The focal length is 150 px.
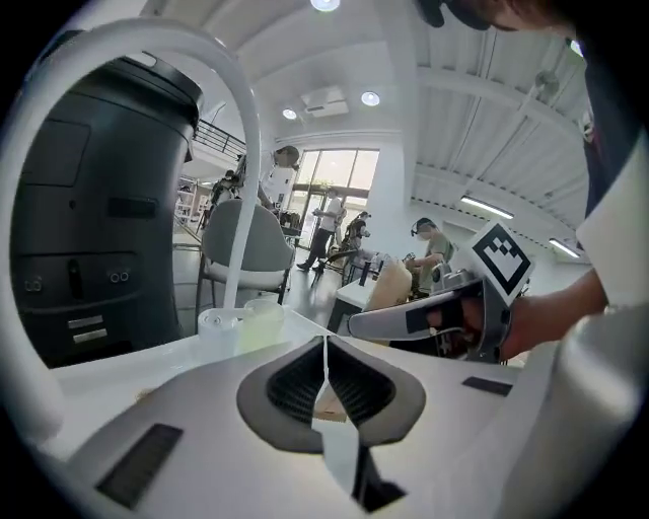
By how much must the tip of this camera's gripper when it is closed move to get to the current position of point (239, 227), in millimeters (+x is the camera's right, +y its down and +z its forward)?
(-108, -94, 60)

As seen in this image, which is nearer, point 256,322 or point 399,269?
point 399,269

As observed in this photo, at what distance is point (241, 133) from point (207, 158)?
1519 mm

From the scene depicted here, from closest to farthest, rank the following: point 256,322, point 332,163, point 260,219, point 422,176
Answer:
point 256,322 → point 260,219 → point 422,176 → point 332,163

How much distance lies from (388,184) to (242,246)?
4752mm

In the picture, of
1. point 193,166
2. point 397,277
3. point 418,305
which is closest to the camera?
point 418,305

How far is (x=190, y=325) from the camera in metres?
0.799

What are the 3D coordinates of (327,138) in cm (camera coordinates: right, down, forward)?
(13.3, -422.0, 442.8)

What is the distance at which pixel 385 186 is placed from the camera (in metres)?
3.962

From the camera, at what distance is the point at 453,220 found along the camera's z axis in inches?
131.52

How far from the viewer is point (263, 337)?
0.260 metres

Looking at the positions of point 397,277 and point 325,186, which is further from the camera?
point 325,186

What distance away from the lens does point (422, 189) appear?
122.22 inches

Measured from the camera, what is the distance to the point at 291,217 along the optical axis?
5.006m

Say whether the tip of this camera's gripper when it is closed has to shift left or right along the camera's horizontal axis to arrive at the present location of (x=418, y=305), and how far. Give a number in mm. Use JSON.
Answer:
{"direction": "right", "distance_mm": 75}

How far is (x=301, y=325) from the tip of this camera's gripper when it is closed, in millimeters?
326

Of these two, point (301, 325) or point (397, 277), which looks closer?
point (397, 277)

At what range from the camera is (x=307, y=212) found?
5261 millimetres

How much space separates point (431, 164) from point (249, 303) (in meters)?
3.358

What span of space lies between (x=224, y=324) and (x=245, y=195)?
170 mm

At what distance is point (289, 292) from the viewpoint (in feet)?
6.575

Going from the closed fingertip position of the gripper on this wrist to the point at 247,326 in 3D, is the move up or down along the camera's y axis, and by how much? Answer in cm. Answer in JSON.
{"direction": "down", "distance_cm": 6.3}

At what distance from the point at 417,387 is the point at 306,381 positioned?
2.39 inches

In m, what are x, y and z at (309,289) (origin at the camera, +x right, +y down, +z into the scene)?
(-0.202, 0.428, 2.291)

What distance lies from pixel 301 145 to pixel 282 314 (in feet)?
22.121

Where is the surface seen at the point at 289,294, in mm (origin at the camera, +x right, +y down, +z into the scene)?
(-440, 437, 1957)

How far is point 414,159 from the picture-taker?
1950mm
